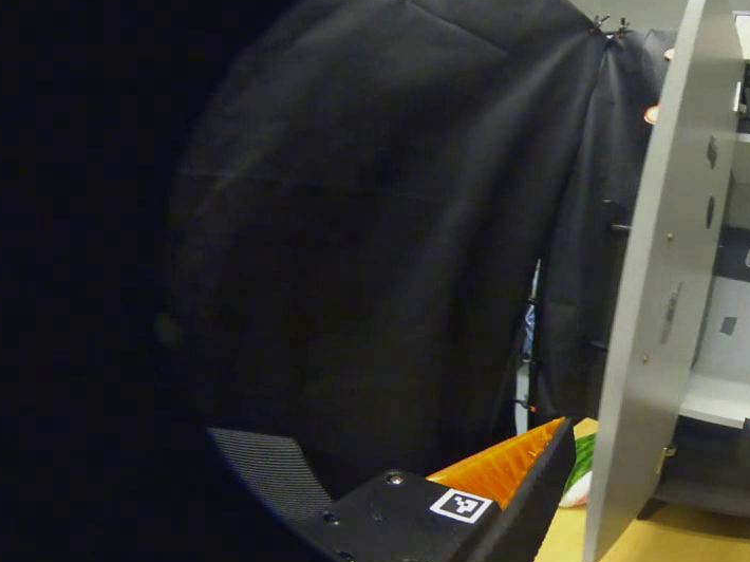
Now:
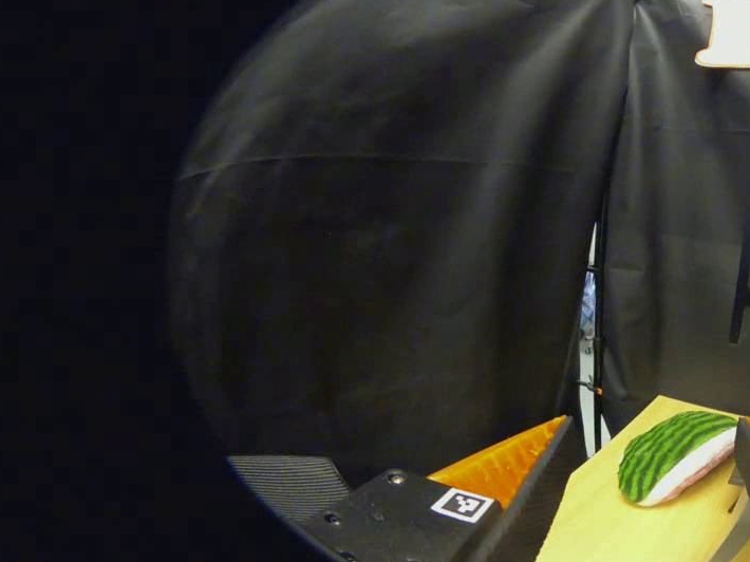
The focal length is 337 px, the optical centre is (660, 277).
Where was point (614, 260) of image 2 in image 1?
[552, 295]
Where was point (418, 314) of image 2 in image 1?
[383, 327]
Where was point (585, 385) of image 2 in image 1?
[521, 402]
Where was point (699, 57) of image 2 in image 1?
[649, 114]
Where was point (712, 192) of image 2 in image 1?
hidden
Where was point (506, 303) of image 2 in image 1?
[454, 325]
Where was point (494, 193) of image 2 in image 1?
[453, 231]
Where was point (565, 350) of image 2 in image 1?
[503, 371]
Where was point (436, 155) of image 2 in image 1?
[409, 195]
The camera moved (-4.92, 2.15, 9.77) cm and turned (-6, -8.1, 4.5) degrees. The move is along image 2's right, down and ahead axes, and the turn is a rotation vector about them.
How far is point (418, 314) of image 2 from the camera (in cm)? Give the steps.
In image 1: (383, 327)
Lens distortion: too large to triangulate
Estimated depth ≈ 37.0 cm
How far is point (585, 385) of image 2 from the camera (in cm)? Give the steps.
In image 1: (521, 402)
Lens distortion: too large to triangulate
Estimated depth ≈ 80.8 cm
